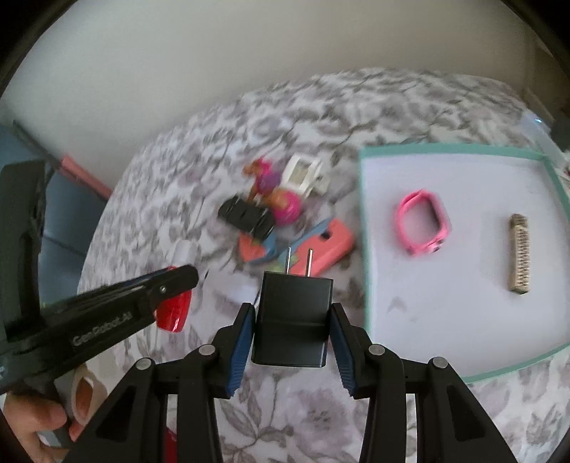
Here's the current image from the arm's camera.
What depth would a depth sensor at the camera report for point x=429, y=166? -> About 20.3cm.
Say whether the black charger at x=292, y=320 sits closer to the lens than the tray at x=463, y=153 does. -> Yes.
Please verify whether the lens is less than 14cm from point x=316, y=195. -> No.
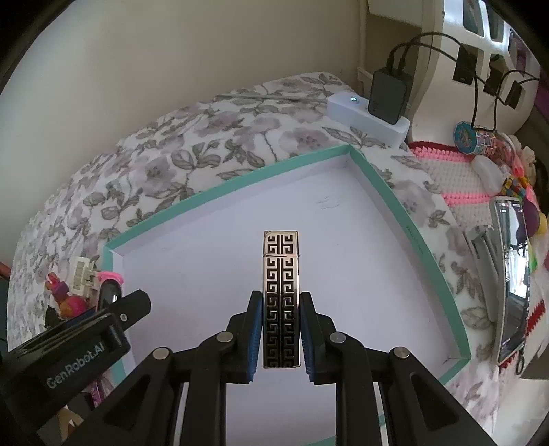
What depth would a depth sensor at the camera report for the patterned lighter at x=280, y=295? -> About 11.0cm.
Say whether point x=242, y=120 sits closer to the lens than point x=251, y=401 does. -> No.
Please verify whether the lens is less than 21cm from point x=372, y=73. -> No.
